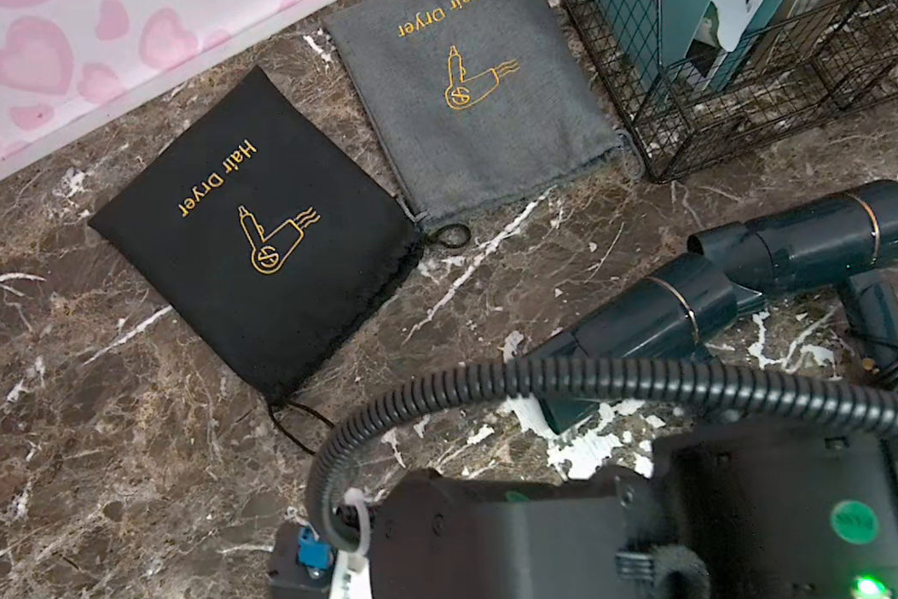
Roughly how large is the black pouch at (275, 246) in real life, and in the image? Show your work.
Actual size: about 24.0 cm
Edges: (173, 142), (356, 328)
Size in pixels = sqrt((356 - 173)^2 + (328 - 142)^2) = 261 px
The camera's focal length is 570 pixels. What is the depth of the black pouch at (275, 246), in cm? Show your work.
Depth = focal length * actual size / size in pixels = 570 * 24.0 / 261 = 52.4 cm
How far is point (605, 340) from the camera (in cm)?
42.7
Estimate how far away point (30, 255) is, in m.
0.529
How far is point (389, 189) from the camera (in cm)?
53.0
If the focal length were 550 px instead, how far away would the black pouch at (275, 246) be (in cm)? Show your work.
Depth = focal length * actual size / size in pixels = 550 * 24.0 / 261 = 50.6 cm
